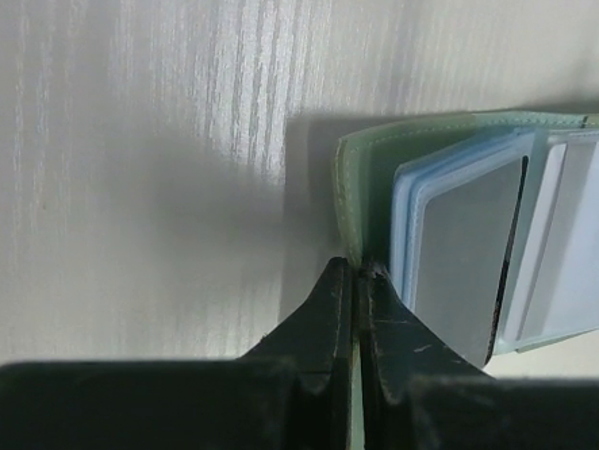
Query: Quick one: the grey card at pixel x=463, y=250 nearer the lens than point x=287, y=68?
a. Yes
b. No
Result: b.
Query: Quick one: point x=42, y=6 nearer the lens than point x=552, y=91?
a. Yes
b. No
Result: a.
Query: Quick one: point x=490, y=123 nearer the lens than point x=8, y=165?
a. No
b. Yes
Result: a.
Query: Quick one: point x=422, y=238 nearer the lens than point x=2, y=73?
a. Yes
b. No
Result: b.
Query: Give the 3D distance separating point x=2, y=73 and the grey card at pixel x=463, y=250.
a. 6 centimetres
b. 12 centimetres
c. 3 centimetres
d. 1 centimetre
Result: b.
